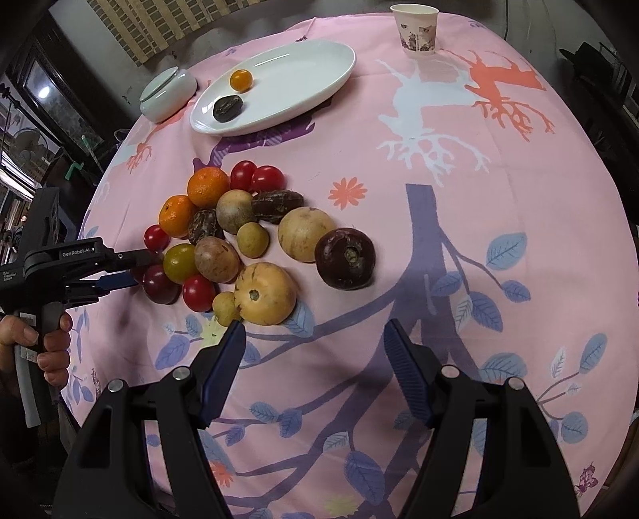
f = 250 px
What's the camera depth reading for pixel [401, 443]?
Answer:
around 12.7 cm
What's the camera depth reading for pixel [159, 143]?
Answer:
around 34.9 cm
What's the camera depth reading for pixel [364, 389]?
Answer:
around 14.9 cm
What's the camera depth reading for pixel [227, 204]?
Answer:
around 20.2 cm
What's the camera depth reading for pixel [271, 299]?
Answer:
around 16.1 cm
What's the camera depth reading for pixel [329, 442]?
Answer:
around 14.0 cm
